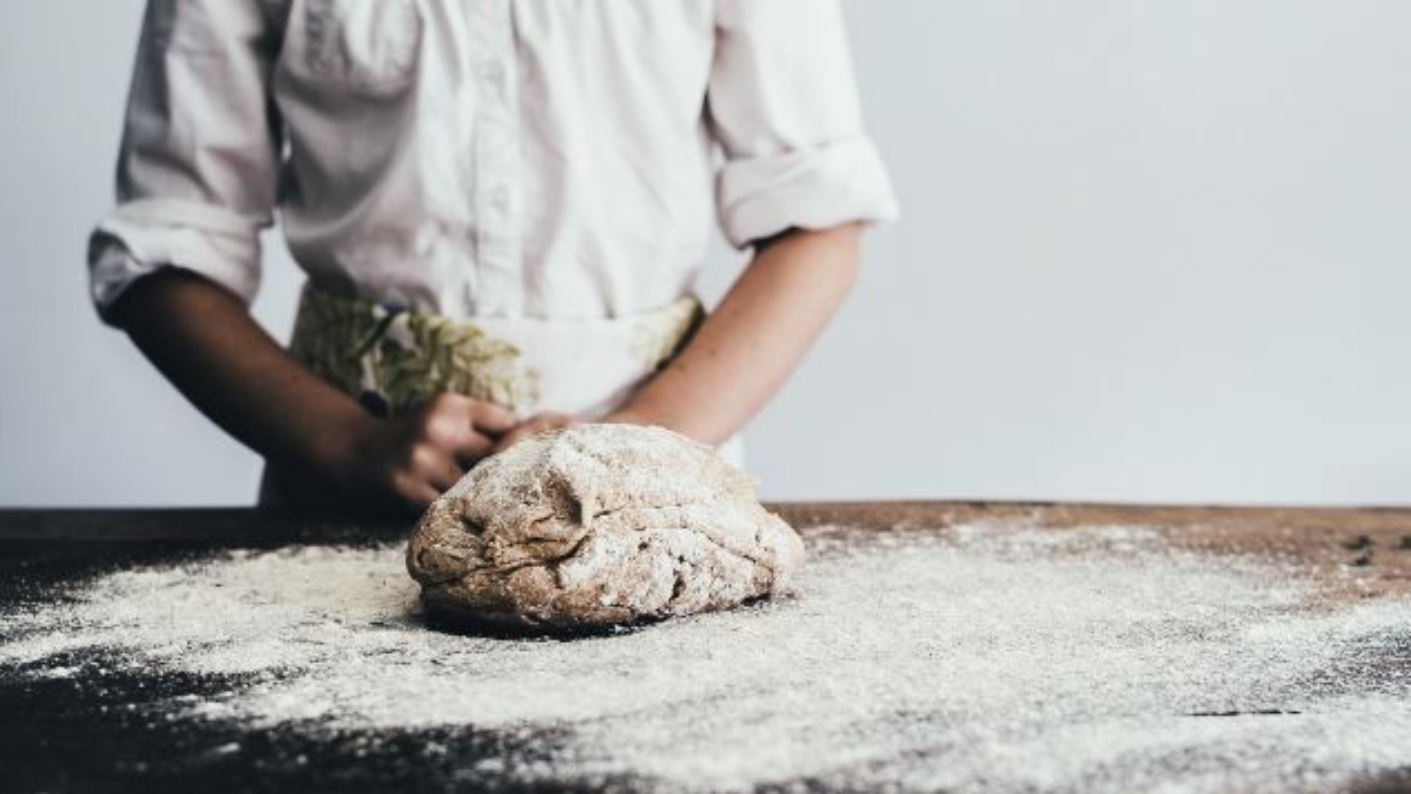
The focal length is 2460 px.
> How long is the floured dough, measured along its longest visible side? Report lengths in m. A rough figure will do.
0.2 m
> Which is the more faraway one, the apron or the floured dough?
the apron
